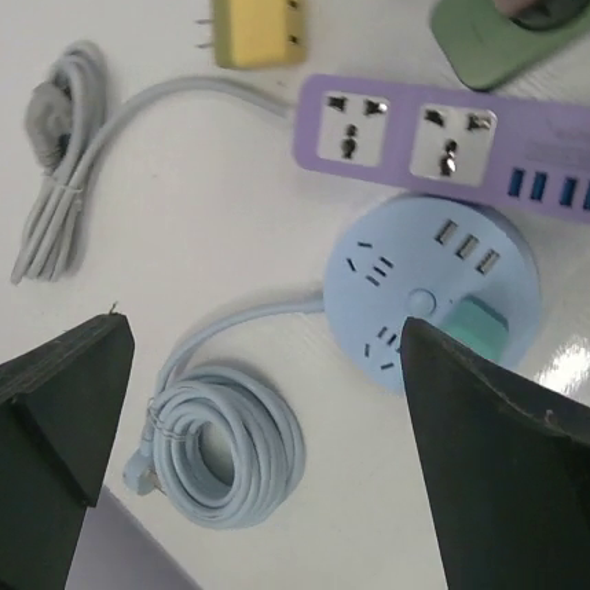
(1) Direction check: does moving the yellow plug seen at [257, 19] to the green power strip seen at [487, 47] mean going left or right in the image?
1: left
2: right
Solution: 2
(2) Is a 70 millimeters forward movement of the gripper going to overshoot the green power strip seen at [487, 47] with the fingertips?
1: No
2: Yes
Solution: 1
